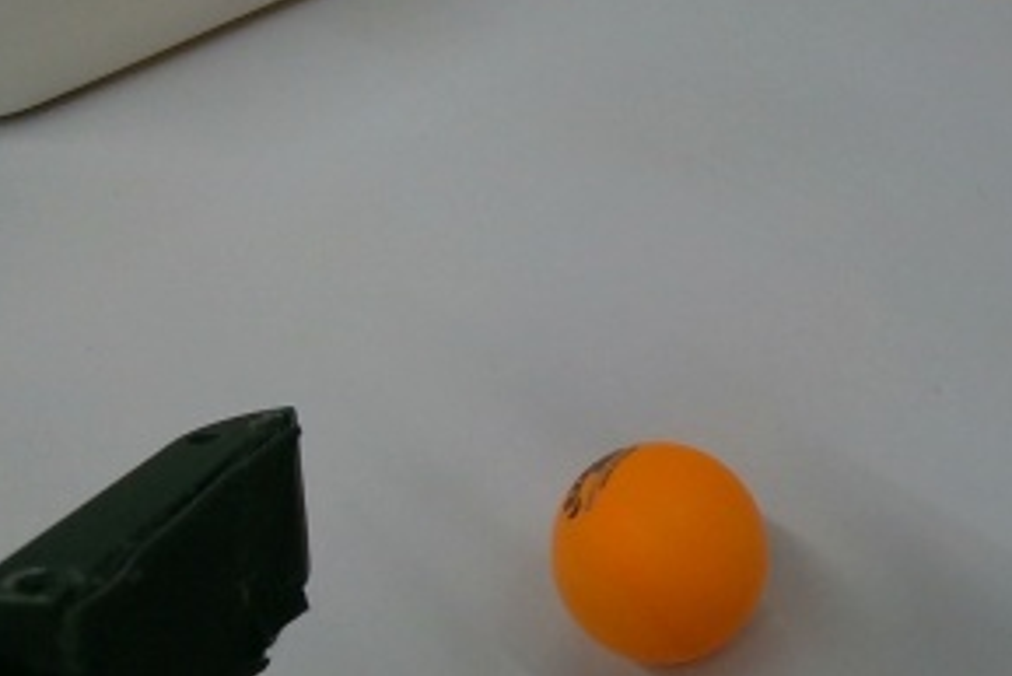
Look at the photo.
the ball near [663, 551] width: 38 millimetres
the ball near [663, 551] z distance from camera: 127 millimetres
